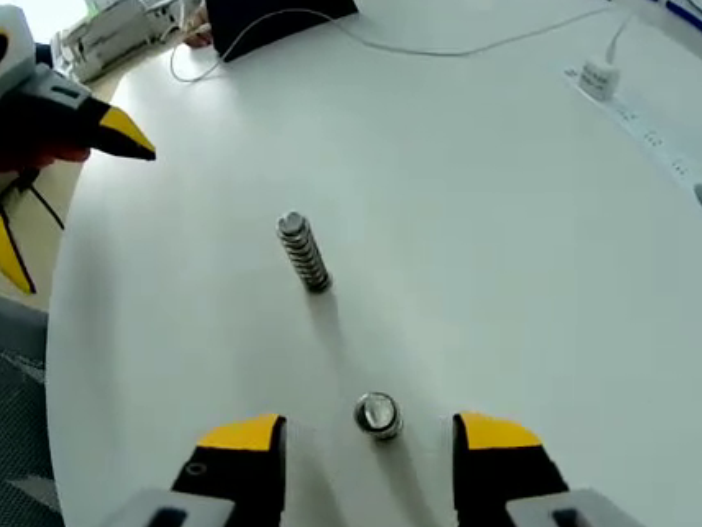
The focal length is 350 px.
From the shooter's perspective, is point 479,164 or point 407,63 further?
point 407,63

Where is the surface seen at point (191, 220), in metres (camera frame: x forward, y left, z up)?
(0.244, 0.123, 0.032)

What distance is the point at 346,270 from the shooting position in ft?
0.664

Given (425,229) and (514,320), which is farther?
(425,229)

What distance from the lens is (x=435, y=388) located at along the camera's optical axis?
0.160 m

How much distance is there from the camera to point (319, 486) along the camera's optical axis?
0.141 metres

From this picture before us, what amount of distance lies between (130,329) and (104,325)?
0.030 metres

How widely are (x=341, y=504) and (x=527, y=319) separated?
13.6cm

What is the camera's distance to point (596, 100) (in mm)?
265

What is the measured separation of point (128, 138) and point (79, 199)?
21.2cm

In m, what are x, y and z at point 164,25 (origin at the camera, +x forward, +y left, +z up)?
(2.842, 2.194, 2.695)

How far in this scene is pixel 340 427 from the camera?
156 mm

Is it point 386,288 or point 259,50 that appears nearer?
point 386,288

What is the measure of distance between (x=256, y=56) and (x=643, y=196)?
473mm

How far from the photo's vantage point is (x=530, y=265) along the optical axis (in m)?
0.186

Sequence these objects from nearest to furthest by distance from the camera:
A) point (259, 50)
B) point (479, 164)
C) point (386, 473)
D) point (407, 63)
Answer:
point (386, 473) < point (479, 164) < point (407, 63) < point (259, 50)

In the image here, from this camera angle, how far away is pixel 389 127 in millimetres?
267

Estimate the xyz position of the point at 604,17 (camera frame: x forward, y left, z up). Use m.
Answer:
(0.428, -0.516, 0.511)

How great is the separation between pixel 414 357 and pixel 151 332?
0.166 meters

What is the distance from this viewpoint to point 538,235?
0.195 meters

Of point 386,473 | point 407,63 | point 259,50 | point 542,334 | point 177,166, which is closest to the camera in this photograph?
point 386,473

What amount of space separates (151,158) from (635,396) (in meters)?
0.322

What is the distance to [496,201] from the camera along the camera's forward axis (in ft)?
0.701
